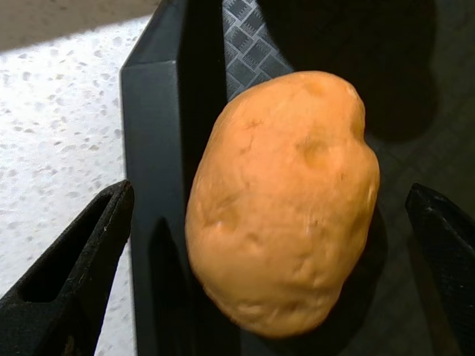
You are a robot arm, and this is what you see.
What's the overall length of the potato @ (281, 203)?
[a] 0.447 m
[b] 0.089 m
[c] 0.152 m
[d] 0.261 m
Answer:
b
